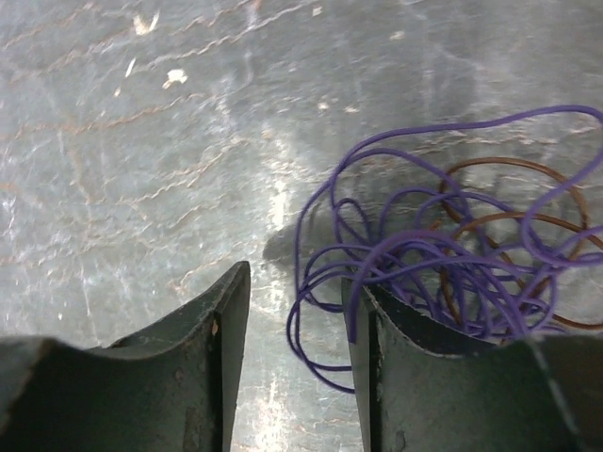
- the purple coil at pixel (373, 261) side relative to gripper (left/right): Right.
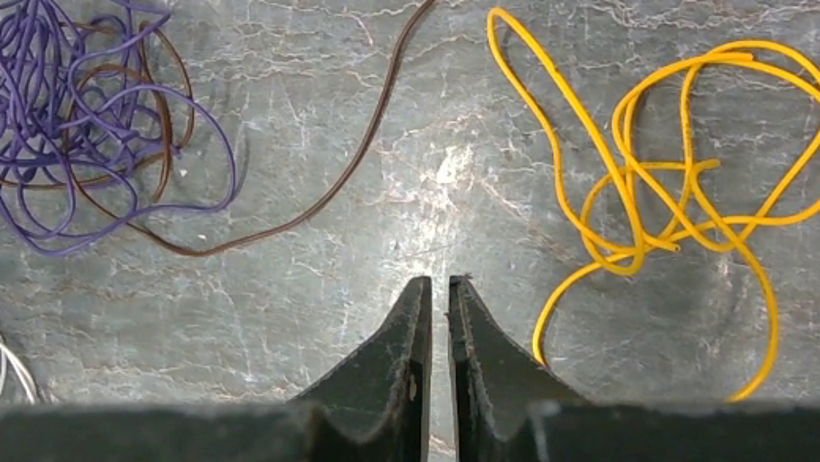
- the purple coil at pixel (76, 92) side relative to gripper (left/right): Left.
